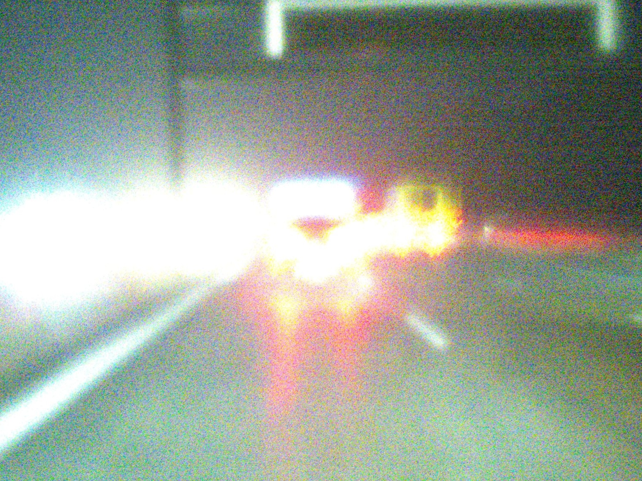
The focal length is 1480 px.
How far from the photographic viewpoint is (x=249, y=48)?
54.1m

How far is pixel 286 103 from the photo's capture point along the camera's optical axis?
54409 mm

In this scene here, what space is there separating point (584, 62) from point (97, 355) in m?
41.2

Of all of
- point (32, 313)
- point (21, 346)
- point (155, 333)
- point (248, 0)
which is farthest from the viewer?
point (248, 0)

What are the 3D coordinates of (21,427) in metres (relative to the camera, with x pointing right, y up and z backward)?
(-2.18, -1.36, -10.75)

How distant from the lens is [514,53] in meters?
54.5

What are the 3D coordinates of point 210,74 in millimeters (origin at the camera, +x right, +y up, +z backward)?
(-4065, 6090, -54374)

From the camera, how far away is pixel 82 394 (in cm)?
1298

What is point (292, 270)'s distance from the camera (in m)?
30.3

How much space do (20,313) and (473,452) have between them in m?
8.06

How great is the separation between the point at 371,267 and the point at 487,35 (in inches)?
1015

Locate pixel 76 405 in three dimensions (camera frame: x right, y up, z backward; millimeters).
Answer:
(-2042, -1369, -12303)

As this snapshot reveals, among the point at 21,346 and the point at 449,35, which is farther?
the point at 449,35

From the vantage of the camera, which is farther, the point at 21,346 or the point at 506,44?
the point at 506,44

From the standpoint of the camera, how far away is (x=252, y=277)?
30.3 metres

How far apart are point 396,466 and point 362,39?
4604 centimetres

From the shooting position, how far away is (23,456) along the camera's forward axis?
9.48 m

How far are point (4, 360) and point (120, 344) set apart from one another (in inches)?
113

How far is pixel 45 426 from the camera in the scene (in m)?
10.8

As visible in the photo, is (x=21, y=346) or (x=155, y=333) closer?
(x=21, y=346)

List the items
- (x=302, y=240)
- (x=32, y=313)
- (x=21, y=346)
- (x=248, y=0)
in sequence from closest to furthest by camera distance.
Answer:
(x=21, y=346)
(x=32, y=313)
(x=302, y=240)
(x=248, y=0)

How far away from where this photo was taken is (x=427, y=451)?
32.3 ft

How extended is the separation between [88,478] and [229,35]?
46271 millimetres
